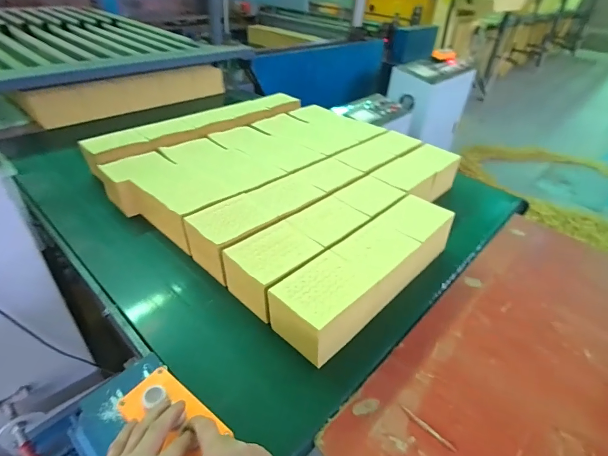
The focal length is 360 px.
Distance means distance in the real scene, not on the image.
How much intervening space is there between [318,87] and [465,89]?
1028mm

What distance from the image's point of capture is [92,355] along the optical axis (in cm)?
98.9

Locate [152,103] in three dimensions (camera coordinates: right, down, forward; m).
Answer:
(-0.646, -0.531, 1.517)

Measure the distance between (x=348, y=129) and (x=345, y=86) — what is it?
1568 mm

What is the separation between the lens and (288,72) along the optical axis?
204.7cm

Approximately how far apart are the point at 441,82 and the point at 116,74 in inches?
73.88

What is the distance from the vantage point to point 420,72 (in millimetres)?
2215

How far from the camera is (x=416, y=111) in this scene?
220.5 centimetres

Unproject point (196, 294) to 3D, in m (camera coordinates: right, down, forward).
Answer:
(-0.219, 0.135, 0.728)

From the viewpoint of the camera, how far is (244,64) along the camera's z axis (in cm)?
187.1

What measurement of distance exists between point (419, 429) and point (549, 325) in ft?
1.23

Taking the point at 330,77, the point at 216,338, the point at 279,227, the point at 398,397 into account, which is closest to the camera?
the point at 398,397

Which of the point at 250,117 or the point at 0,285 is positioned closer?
the point at 0,285

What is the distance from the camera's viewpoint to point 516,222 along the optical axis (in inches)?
40.10

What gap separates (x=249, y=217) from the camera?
0.75m

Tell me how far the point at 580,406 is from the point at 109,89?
5.616ft

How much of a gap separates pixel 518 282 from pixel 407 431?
17.93 inches

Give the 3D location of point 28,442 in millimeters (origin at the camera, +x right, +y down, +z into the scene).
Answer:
(-637, 496, 820)

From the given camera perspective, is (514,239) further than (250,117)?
No

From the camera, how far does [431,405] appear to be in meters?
0.58

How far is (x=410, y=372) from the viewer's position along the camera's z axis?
0.63 metres

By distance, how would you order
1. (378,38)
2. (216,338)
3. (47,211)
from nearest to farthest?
(216,338)
(47,211)
(378,38)
